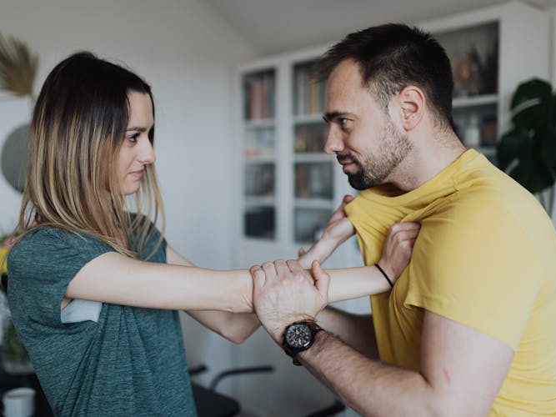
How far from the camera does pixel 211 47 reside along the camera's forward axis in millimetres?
3835

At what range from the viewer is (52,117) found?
120 centimetres

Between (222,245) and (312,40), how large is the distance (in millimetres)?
1617

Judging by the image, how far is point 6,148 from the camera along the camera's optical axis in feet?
9.20

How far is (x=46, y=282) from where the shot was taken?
1098 millimetres

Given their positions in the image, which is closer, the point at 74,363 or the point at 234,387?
the point at 74,363

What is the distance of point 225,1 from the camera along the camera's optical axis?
365cm

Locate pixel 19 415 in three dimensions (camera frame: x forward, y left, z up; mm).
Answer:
(1696, 827, -663)

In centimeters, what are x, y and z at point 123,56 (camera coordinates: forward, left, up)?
(333, 97, 95)

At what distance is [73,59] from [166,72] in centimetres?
240

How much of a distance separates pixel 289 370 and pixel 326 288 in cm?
264

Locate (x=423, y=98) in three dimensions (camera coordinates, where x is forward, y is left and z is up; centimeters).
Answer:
(127, -35, 26)

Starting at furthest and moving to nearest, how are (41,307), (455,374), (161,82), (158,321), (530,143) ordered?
(161,82) > (530,143) > (158,321) > (41,307) > (455,374)

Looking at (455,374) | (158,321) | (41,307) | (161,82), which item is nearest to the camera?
(455,374)

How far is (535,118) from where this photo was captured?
7.84 feet

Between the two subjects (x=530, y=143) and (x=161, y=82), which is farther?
(x=161, y=82)

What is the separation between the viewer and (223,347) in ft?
13.2

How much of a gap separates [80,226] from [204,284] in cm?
31

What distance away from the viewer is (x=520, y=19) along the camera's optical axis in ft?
8.22

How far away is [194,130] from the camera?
3775 mm

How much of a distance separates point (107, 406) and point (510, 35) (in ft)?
7.61

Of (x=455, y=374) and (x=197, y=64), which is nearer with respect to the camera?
(x=455, y=374)

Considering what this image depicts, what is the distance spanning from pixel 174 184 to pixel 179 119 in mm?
450
